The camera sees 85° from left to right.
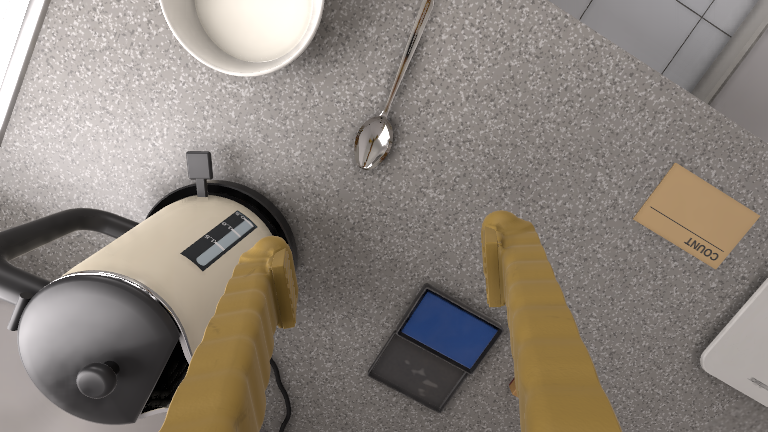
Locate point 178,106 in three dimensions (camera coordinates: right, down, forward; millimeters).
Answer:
(-228, -122, 466)

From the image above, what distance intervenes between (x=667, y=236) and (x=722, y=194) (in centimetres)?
7.2

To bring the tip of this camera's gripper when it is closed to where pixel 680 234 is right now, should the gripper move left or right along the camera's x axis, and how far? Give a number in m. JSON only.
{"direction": "right", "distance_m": 0.339}

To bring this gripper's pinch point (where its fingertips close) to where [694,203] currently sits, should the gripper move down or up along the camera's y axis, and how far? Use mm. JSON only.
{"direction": "up", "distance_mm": 39}

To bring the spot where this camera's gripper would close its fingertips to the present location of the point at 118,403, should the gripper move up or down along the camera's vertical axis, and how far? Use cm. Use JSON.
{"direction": "down", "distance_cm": 10.9}

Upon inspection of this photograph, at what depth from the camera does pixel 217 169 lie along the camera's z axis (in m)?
0.482

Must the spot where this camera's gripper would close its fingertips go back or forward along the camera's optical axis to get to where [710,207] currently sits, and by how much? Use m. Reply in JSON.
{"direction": "forward", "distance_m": 0.242}

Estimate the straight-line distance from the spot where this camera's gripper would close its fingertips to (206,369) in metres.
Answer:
0.125

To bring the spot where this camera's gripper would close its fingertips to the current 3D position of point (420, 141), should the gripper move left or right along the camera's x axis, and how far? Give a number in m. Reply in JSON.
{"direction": "right", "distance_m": 0.039}

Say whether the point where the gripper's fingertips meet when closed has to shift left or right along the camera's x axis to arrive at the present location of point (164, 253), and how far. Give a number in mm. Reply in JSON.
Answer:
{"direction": "left", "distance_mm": 173}

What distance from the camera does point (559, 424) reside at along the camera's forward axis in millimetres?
84

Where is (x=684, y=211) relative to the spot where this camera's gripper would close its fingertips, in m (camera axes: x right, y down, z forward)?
(0.339, -0.030, 0.244)

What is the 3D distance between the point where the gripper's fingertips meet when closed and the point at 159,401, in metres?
0.233

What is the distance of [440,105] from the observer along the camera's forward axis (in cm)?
45.8

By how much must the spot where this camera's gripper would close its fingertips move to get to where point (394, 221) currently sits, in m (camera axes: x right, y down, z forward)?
(0.010, -0.018, 0.258)

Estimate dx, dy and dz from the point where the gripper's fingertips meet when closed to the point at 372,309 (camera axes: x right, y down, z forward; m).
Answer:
(-0.016, 0.091, 0.285)

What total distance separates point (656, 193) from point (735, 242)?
11.3cm

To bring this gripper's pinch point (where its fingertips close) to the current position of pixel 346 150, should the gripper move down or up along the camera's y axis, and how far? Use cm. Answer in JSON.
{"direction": "up", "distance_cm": 9.8}

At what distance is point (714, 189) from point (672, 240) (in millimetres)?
70

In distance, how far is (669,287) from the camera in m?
0.500
